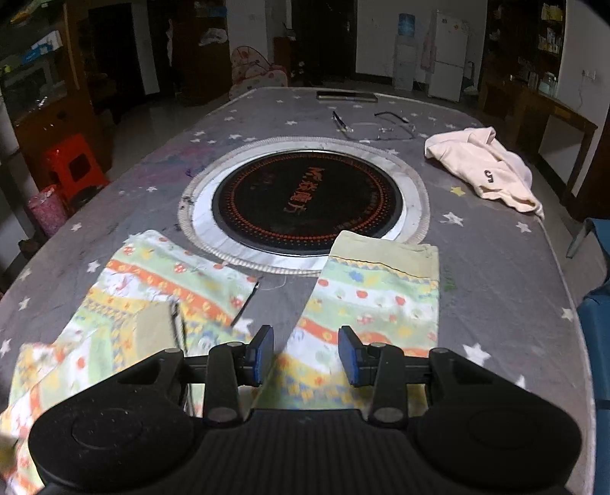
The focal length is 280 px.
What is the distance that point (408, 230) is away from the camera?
0.948 feet

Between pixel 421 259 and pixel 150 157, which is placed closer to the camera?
pixel 421 259

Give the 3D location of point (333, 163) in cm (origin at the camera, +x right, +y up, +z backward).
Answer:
(4.3, 14.8, -39.7)

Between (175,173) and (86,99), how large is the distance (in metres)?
2.135

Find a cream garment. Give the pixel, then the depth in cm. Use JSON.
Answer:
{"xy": [484, 171], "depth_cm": 33.7}

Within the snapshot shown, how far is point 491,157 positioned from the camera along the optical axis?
0.345 meters

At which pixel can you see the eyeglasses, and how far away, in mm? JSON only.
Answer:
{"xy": [341, 122], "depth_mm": 512}

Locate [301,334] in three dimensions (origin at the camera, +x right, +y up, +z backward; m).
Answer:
(-0.002, -0.049, -0.192)

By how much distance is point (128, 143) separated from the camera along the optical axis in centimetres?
237.3

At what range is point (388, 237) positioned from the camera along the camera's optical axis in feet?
0.925

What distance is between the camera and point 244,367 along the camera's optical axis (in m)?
0.094

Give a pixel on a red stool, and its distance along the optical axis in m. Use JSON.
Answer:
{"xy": [73, 168], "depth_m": 1.296}

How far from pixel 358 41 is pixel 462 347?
15.580ft

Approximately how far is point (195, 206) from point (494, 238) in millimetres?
364

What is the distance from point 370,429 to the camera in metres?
0.050

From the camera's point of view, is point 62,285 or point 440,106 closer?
point 62,285

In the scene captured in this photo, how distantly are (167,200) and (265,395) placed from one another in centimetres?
28.7

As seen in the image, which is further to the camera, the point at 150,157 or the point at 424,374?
the point at 150,157

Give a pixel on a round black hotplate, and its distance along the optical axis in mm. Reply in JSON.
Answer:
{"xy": [305, 202], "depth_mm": 329}

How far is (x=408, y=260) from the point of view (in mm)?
241

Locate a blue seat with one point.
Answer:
(595, 324)

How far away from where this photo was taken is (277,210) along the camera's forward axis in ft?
1.047
